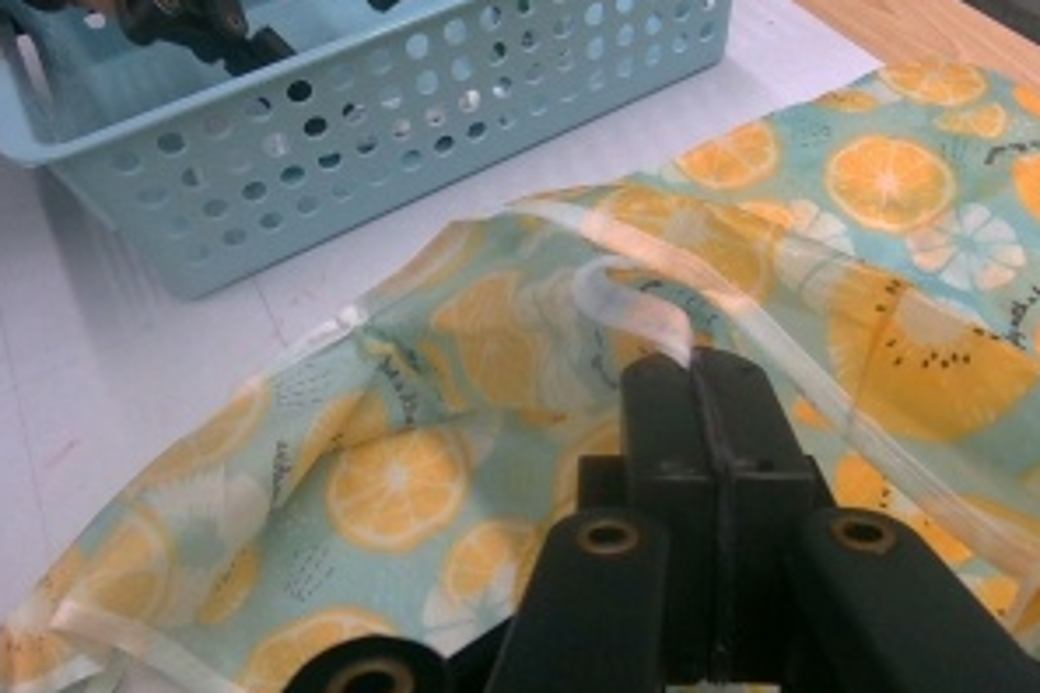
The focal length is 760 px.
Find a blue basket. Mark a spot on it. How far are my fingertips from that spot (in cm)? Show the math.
Where the fingertips would meet: pixel (678, 414), depth ~ 11.2 cm
Blue basket: pixel (225, 169), depth ~ 26.4 cm
Ahead = object depth - fingertip depth = 26.4 - 11.2 = 15.2 cm
Right of the fingertips ~ -14.5 cm
Down from the fingertips ~ -7.6 cm
Total distance = sqrt(ahead**2 + right**2 + down**2) = sqrt(15.2**2 + (-14.5)**2 + (-7.6)**2) = 22.3 cm
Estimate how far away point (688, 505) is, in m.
0.081
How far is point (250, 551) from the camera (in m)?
0.228
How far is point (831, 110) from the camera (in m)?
0.328
